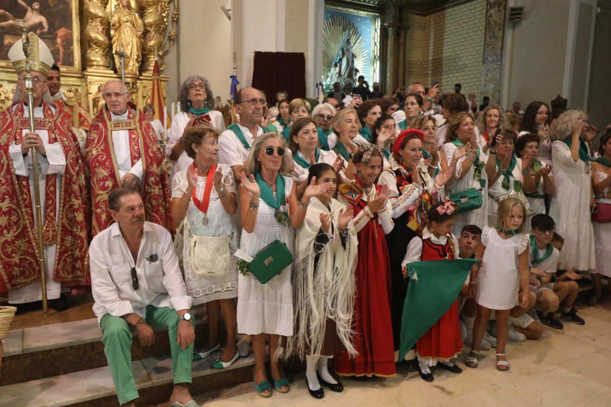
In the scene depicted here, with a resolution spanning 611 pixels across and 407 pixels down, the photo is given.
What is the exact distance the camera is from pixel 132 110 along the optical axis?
394 cm

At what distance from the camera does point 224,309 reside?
335cm

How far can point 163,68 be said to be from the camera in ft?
26.9

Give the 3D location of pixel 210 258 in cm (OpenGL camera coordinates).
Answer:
(-62, -36, -309)

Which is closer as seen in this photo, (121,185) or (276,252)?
(276,252)

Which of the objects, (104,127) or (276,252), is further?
(104,127)

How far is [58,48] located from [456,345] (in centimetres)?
710

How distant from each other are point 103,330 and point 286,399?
1.29m

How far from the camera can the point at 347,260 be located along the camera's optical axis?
3.19 m

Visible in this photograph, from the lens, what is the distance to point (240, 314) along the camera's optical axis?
10.3ft

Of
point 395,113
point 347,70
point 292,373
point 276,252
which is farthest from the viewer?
point 347,70

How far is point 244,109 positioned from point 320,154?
0.70 metres

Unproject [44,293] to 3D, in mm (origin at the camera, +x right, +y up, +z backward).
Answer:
(-2000, -693, -3592)

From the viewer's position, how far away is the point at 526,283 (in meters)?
3.86

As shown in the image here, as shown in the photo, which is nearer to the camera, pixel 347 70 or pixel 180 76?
pixel 180 76

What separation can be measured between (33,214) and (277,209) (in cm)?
202

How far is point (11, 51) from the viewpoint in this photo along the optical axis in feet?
11.9

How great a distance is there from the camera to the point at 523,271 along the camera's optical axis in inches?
152

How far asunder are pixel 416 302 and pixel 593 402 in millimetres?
1338

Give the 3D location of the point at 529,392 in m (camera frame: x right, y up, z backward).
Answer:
(1.59, -1.34, -3.46)

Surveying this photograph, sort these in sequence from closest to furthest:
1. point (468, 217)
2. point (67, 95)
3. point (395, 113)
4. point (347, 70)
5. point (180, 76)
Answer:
1. point (468, 217)
2. point (395, 113)
3. point (67, 95)
4. point (180, 76)
5. point (347, 70)

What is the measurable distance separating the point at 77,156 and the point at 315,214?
2.10 metres

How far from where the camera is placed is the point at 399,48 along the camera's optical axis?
13444 mm
